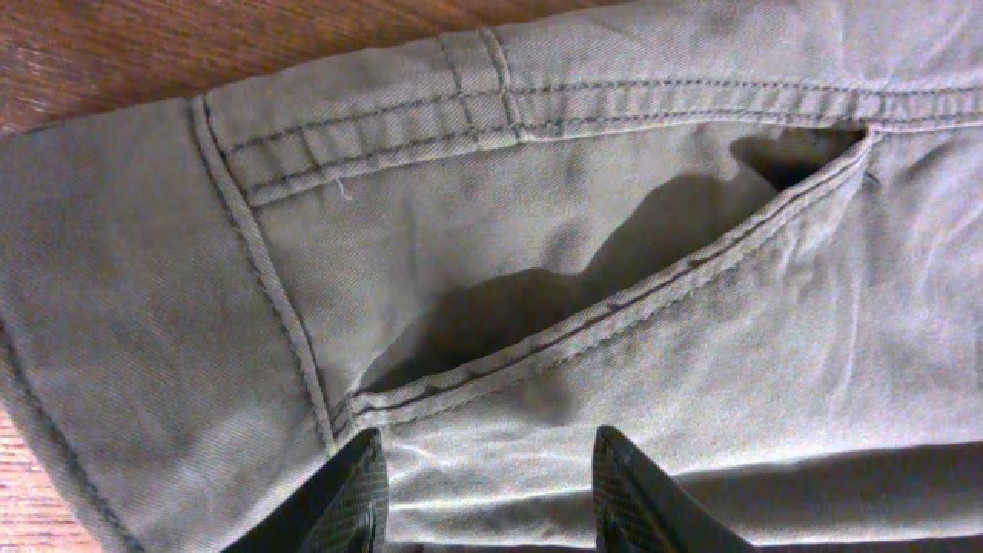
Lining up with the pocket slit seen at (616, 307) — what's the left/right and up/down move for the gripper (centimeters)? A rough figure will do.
3 cm right, 2 cm up

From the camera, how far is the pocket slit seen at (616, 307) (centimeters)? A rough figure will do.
11 cm

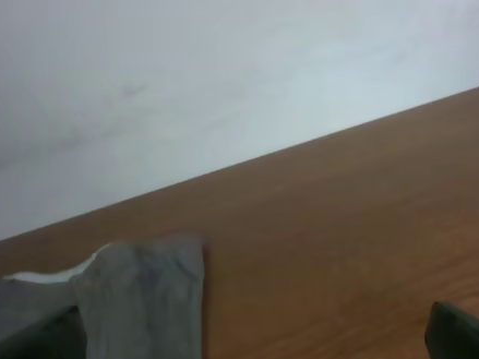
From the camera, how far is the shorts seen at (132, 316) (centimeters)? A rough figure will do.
29 cm

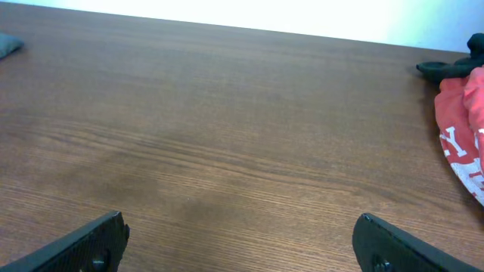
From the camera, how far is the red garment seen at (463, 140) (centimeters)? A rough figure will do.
30 cm

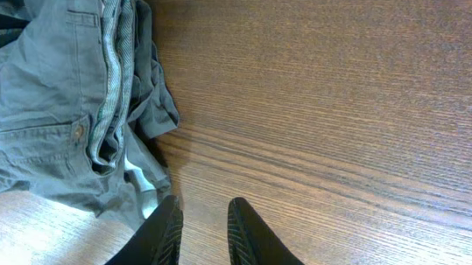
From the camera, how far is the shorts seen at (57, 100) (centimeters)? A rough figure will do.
27 cm

